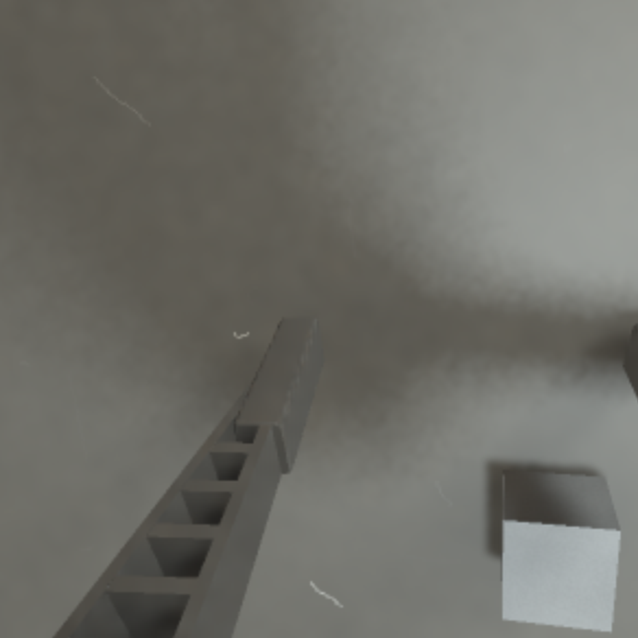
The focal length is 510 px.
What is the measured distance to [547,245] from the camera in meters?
0.130

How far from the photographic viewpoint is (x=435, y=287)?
146 millimetres

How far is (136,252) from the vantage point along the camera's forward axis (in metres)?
0.176

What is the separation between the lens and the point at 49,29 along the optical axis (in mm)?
154

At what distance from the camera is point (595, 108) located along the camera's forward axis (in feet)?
0.365

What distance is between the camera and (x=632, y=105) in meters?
0.108

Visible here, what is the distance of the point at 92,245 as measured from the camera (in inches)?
7.12

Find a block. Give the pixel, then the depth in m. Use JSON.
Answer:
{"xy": [558, 549], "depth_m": 0.145}

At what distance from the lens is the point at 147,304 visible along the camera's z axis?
0.602ft

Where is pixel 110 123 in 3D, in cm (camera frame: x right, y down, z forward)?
(-6.0, -6.1, 16.0)
